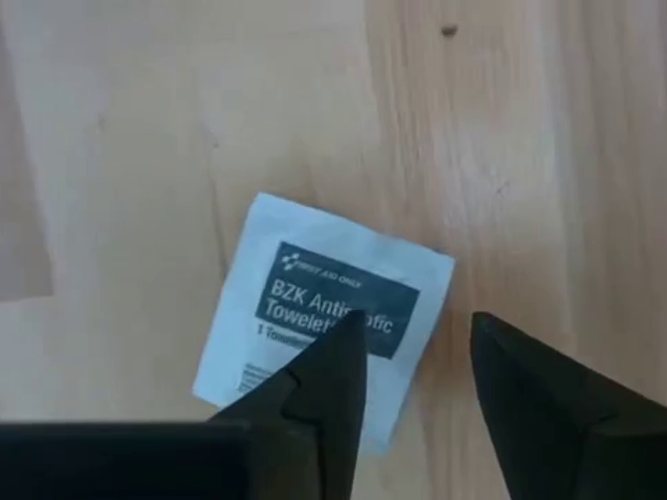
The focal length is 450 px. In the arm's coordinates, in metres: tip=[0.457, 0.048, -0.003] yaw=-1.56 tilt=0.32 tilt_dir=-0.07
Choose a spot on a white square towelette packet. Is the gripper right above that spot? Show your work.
White square towelette packet: at (328, 300)
Going straight down, the gripper lands at: (417, 321)
Offset right in the image ≈ -0.023 m
Offset up in the image ≈ 0.005 m
Image right, in the arm's axes = (cos(yaw), sin(yaw)) = (cos(-1.56), sin(-1.56)) = (0.011, -1.000)
Image up, in the arm's axes = (-sin(yaw), cos(yaw)) = (1.000, 0.011)
Move = offset right × image right + offset up × image up = -0.023 × (0.011, -1.000) + 0.005 × (1.000, 0.011) = (0.005, 0.023) m
Goal = tip + move = (0.457, 0.048) + (0.005, 0.023) = (0.462, 0.071) m
Distance to move = √(0.005² + 0.023²) = 0.024 m
Lined up (within 0.02 m)? 0.024 ≥ 0.02, so no
